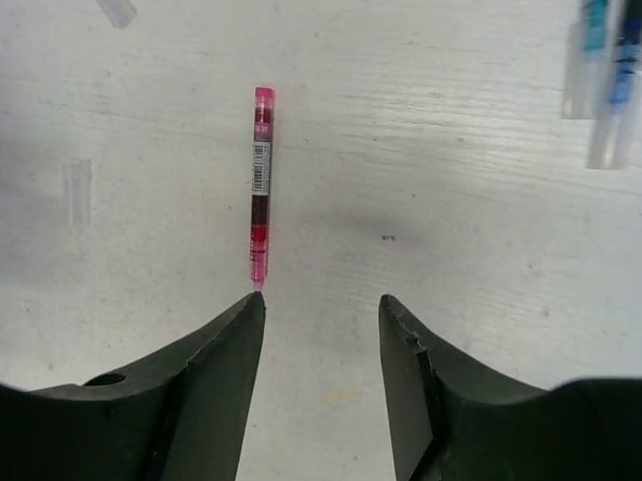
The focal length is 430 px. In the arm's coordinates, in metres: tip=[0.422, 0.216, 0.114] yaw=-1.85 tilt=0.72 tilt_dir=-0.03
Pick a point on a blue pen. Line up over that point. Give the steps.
Blue pen: pixel (612, 129)
Where the gripper would land: (366, 254)
Offset right in the image ≈ 0.122 m
Offset up in the image ≈ 0.067 m
Image right, in the arm's axes = (cos(yaw), sin(yaw)) = (cos(-1.85), sin(-1.85)) = (-0.276, -0.961)
Image up, in the arm's axes = (-sin(yaw), cos(yaw)) = (0.961, -0.276)
Move = offset right * image right + offset up * image up = 0.122 * (-0.276, -0.961) + 0.067 * (0.961, -0.276) = (0.031, -0.136) m
Goal = tip + move = (0.422, 0.216) + (0.031, -0.136) = (0.453, 0.080) m
Length of the move = sqrt(0.031^2 + (-0.136)^2) = 0.139 m
Lined up to begin with (within 0.02 m)? 0.139 >= 0.02, so no
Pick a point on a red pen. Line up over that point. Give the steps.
Red pen: pixel (264, 93)
Where the gripper would land: (366, 254)
Offset right in the image ≈ -0.055 m
Offset up in the image ≈ 0.088 m
Image right, in the arm's axes = (cos(yaw), sin(yaw)) = (cos(-1.85), sin(-1.85)) = (-0.276, -0.961)
Image up, in the arm's axes = (-sin(yaw), cos(yaw)) = (0.961, -0.276)
Move = offset right * image right + offset up * image up = -0.055 * (-0.276, -0.961) + 0.088 * (0.961, -0.276) = (0.100, 0.029) m
Goal = tip + move = (0.422, 0.216) + (0.100, 0.029) = (0.522, 0.245) m
Length of the move = sqrt(0.100^2 + 0.029^2) = 0.104 m
Lined up to begin with (within 0.02 m)? 0.104 >= 0.02, so no
